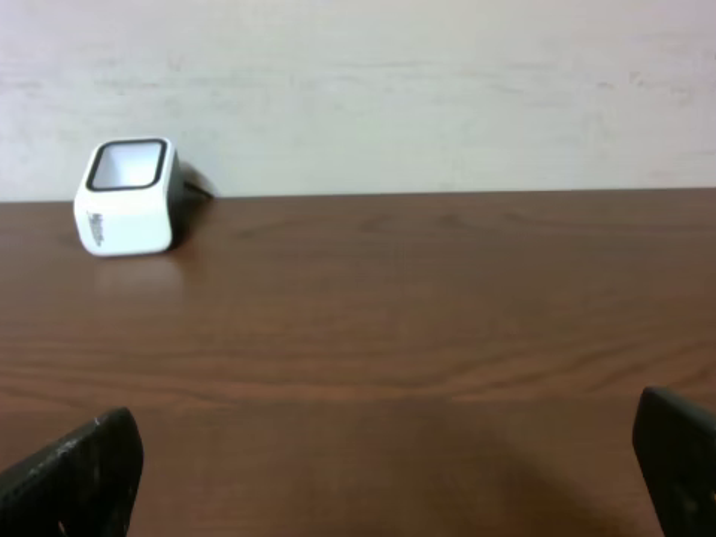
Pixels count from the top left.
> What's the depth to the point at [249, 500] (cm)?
That's 26.0 centimeters.
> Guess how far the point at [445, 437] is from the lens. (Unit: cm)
The point at [445, 437] sits about 28.8 centimeters away.
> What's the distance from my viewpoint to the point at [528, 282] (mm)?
I'd estimate 428 millimeters.
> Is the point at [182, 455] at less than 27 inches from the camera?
yes
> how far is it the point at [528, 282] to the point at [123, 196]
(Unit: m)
They're about 0.389 meters apart.
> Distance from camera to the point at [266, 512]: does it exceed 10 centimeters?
yes
